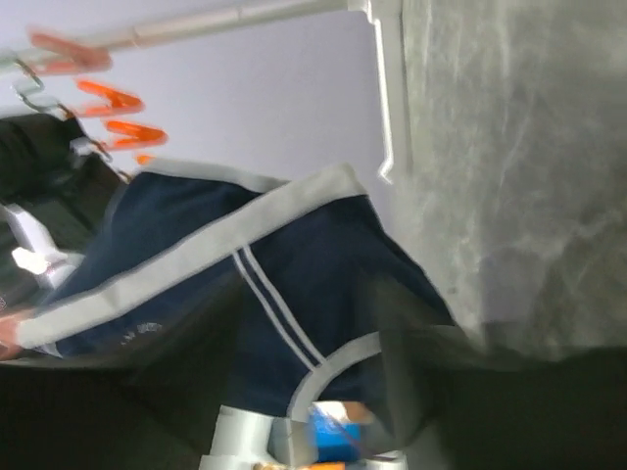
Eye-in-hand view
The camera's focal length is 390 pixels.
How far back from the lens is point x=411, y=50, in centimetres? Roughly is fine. roughly 32cm
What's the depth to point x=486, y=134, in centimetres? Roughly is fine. roughly 18cm
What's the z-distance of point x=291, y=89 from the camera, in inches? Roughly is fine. roughly 29in
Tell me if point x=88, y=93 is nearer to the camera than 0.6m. no
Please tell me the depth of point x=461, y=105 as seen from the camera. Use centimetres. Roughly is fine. roughly 21cm
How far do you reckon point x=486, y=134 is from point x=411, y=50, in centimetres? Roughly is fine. roughly 18cm
